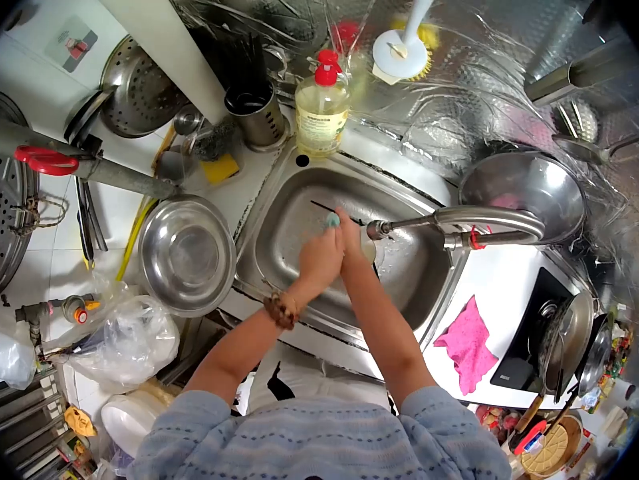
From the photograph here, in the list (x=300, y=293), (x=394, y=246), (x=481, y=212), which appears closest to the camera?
(x=481, y=212)

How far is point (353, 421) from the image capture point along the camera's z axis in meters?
0.24

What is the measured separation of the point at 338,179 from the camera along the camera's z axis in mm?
694

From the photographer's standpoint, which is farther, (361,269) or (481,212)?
(361,269)

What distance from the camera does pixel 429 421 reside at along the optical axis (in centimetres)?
20.8

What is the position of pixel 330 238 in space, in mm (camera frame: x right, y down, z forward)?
(19, -3, 434)

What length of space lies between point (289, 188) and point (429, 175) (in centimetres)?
37.8

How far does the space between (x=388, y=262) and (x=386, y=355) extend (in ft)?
1.29

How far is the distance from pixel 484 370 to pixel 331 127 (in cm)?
78.5

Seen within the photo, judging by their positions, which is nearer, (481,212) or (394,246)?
(481,212)

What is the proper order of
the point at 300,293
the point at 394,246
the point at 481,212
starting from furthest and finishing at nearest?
the point at 394,246 > the point at 300,293 > the point at 481,212

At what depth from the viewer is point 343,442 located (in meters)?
0.19

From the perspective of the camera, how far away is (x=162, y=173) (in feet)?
1.74

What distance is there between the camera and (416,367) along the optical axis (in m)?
0.33

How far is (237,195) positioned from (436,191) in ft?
1.61

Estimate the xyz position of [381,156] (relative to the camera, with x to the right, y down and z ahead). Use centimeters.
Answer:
(15.3, -20.2, 56.2)

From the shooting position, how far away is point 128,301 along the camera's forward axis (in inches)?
17.03

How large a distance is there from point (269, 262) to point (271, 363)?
280 millimetres

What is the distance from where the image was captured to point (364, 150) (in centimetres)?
56.3

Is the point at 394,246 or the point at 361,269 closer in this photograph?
the point at 361,269

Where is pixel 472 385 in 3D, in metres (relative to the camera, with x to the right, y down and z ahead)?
(0.468, 0.437, 0.537)

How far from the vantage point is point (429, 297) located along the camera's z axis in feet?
2.10

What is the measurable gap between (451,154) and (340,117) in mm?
259
